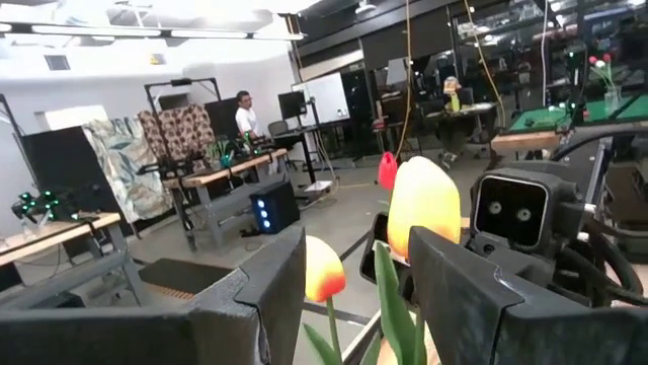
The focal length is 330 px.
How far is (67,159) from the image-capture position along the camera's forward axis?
12.722ft

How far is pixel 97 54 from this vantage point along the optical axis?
4.407 m

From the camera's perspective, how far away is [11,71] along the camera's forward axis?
3906 mm

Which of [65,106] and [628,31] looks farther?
[65,106]

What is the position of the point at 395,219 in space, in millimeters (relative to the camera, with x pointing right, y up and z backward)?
(32, -16, -155)

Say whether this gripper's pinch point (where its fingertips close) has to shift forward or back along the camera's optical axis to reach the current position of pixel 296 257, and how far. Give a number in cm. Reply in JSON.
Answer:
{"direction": "back", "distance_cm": 2.4}

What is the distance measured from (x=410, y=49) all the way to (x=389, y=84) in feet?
2.068

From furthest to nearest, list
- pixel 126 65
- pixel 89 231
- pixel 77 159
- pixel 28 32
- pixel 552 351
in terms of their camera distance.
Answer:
pixel 126 65
pixel 77 159
pixel 28 32
pixel 89 231
pixel 552 351

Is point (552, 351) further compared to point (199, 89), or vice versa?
point (199, 89)

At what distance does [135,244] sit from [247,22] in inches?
135.78

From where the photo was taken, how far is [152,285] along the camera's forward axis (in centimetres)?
307.1

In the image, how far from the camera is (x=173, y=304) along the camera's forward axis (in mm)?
2656

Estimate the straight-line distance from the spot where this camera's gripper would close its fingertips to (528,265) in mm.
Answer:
125

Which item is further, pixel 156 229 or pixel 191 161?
pixel 156 229

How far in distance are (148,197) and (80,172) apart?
2.651 ft

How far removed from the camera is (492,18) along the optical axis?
434.7cm

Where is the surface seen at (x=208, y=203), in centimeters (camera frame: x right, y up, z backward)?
(-124.5, -18.4, -341.6)

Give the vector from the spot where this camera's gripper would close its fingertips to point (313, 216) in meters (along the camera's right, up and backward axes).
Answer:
(-0.179, -0.353, -3.863)

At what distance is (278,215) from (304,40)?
3.522 m

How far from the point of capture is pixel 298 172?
576.5 cm

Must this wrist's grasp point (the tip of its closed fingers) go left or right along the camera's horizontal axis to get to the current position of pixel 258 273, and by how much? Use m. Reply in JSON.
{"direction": "left", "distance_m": 0.025}

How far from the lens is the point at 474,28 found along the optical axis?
14.611 ft

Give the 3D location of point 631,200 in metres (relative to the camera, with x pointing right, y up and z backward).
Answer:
(0.509, -0.024, -0.543)

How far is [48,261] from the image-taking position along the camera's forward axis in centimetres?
322.0

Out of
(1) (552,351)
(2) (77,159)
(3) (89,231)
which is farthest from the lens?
(2) (77,159)

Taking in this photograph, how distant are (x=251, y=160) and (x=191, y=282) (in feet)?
4.693

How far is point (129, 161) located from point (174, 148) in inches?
43.81
